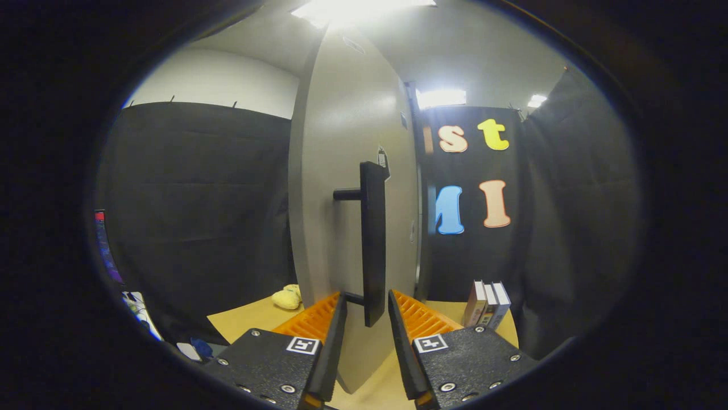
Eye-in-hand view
The point at (451,212) vs the wooden table @ (244,322): is the first one farther from the camera? Write 1 for yes and 0 for no. Answer: 1
Need depth of the point at (255,314) from the camera. Reply in plain English. Answer: Somewhere near 589 millimeters.
For this image, determine the depth of the point at (468,163). Reply in plain English. Answer: It's roughly 905 millimeters from the lens.
Less than 600 millimeters between the lens and the point at (273,160)? Write 1 for yes and 0 for no. Answer: 0
what depth is the point at (407,350) at
Reply in plain English. Answer: It's 62 millimeters away.
